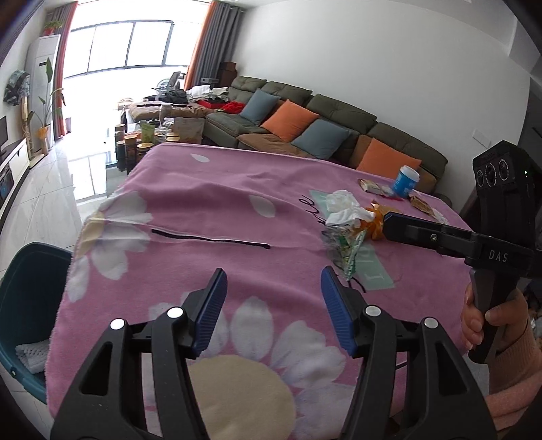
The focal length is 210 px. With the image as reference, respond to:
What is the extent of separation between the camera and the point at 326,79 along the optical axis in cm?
177.8

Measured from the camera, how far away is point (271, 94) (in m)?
2.065

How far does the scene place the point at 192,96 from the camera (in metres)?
2.342

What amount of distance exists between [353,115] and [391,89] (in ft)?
1.502

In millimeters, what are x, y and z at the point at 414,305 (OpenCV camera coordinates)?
(162, 102, 186)

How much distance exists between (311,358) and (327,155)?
61.70 inches

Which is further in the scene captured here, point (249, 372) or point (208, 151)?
point (208, 151)

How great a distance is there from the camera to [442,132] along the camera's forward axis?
1.143m

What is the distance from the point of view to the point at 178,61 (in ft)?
10.725

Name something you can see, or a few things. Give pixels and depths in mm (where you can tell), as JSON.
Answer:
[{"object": "pink flowered blanket", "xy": [210, 210], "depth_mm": 225}, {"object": "green sofa", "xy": [343, 111], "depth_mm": 1599}, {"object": "blue cup", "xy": [404, 180], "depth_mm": 441}, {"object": "teal bin", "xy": [24, 304]}]

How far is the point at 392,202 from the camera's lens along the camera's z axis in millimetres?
409

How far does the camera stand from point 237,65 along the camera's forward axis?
2754 millimetres

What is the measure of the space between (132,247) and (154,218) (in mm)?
47

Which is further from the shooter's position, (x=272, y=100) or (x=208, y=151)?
(x=272, y=100)

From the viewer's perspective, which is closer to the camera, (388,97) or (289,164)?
(289,164)

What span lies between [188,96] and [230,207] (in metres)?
2.915

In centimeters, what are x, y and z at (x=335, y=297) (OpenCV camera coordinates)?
(2.9, 3.8, 9.2)

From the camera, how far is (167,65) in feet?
10.452
